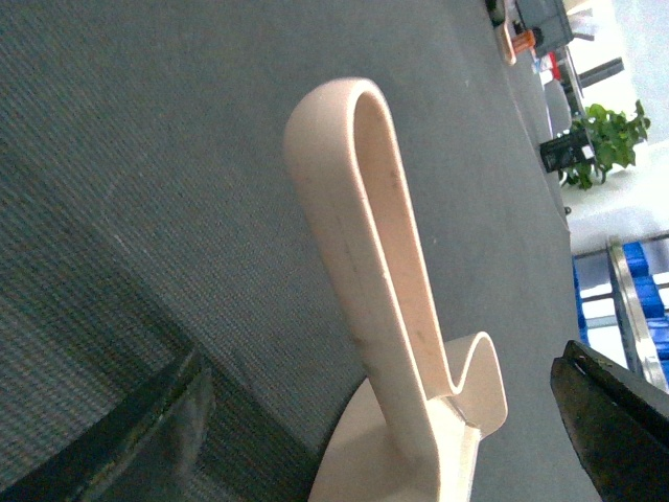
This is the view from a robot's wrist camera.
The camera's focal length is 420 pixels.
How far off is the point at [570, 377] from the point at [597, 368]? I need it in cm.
1.0 centimeters
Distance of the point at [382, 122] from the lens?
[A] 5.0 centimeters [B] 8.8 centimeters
[B] 8.8 centimeters
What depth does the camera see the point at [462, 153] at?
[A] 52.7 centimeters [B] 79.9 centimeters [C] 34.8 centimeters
[A] 52.7 centimeters
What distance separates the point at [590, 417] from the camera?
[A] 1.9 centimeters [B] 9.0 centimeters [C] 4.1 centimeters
[B] 9.0 centimeters
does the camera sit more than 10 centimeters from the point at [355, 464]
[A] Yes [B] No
[A] Yes
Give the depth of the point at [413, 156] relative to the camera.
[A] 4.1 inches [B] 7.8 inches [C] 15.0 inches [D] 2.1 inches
[C] 15.0 inches
